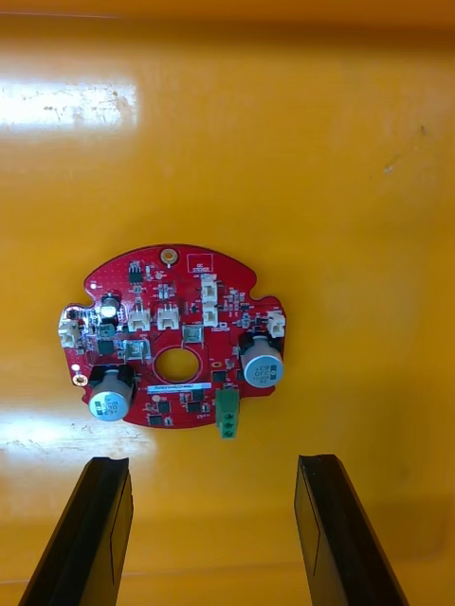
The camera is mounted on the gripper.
Q: Pick the nearer of the point at (24, 483) and the point at (223, 242).
A: the point at (223, 242)
Q: what is distance of the circuit board at (174, 341) to the camera
Report lengths in centimeters. Roughly is fine. Write numbers in words.
A: fifteen centimetres
Q: How far off is the point at (67, 427) from whoever took this picture in centimeters? Roughly is fine. Write numbers in words.
A: seventeen centimetres
Q: please estimate depth for the point at (424, 207)
Report lengths in centimeters. Roughly is fine. Write numbers in words.
A: fifteen centimetres
Q: Can you tell how far the point at (307, 279) is from the camera in centimeters? Roughly is fine. Write numbers in words.
A: sixteen centimetres
Q: The point at (65, 239) or the point at (157, 549), farther from camera?
A: the point at (157, 549)
Q: Distance from the circuit board at (174, 341) to the point at (65, 239) in centimeters? Roughly is fine. Write numbers in words.
A: six centimetres
